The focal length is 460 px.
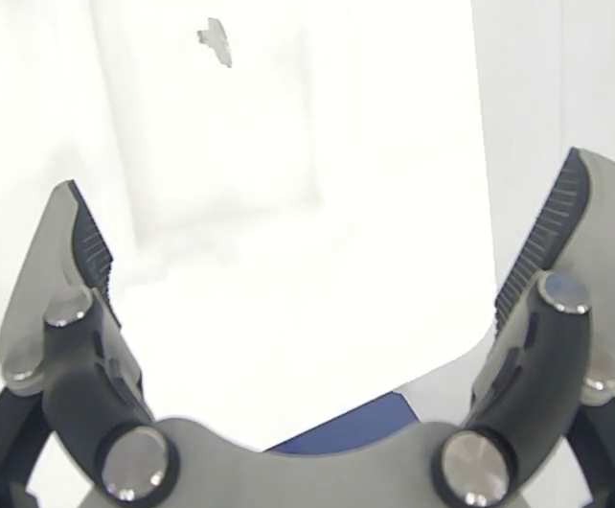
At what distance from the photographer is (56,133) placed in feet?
0.856

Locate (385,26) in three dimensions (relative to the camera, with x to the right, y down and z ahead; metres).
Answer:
(0.057, -0.156, 0.293)

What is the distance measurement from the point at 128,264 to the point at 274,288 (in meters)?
0.111

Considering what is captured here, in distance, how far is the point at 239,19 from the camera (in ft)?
0.847

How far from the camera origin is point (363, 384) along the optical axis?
449mm

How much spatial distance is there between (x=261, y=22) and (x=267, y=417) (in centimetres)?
32.3

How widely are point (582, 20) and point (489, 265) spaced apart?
43.93 inches

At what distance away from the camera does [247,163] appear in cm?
30.8

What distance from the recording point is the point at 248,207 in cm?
32.6

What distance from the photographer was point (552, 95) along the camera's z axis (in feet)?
4.006

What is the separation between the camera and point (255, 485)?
0.064 metres

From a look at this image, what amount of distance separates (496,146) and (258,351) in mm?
1085

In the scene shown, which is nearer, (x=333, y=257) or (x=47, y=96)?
(x=47, y=96)

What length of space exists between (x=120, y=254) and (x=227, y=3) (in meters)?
0.180

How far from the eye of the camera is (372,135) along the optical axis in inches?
12.93

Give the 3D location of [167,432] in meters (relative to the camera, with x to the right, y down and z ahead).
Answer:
(-0.019, 0.024, 0.068)

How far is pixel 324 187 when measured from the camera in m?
0.337

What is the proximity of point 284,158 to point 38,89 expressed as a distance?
160 millimetres

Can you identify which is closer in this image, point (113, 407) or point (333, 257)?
point (113, 407)

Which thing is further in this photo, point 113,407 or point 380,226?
point 380,226

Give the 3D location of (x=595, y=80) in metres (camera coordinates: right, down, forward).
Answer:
(0.837, -0.493, 1.250)

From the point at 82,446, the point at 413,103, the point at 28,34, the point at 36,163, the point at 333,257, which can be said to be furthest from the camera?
the point at 333,257

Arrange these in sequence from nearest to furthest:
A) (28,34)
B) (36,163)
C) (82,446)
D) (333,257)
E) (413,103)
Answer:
(82,446) < (28,34) < (36,163) < (413,103) < (333,257)
